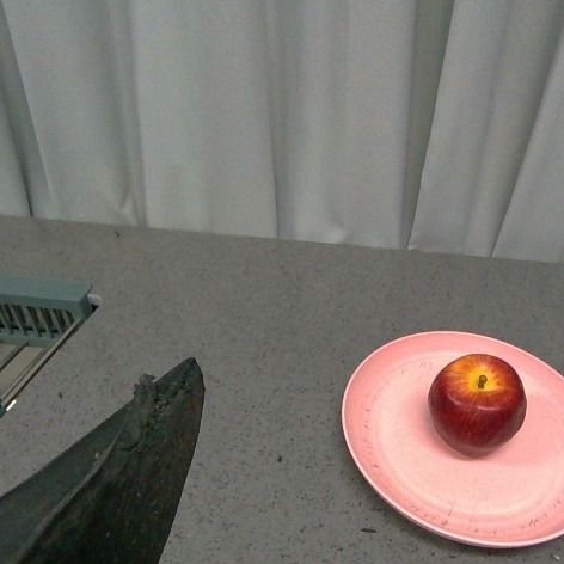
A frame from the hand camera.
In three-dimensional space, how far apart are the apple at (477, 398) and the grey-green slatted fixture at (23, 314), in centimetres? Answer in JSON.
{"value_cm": 57.2}
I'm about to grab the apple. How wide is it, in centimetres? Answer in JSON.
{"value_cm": 8.0}
